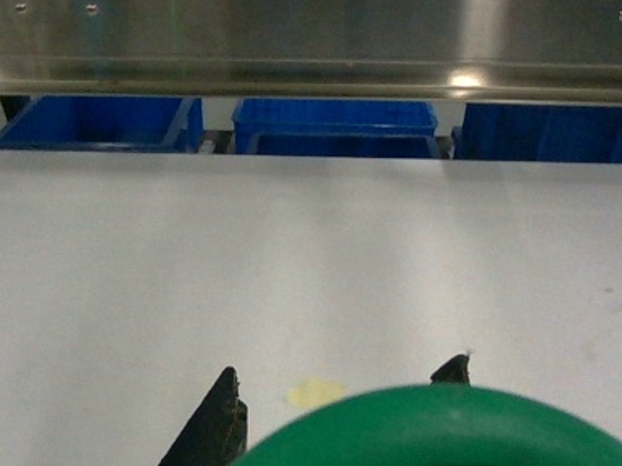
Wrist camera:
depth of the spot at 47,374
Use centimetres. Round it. It's about 41 centimetres away.
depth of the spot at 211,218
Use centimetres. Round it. It's about 53 centimetres away.
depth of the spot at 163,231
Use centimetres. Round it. It's about 52 centimetres away.
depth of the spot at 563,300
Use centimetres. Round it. It's about 47 centimetres away.
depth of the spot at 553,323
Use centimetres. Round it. It's about 45 centimetres away.
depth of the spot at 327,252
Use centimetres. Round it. It's about 50 centimetres away.
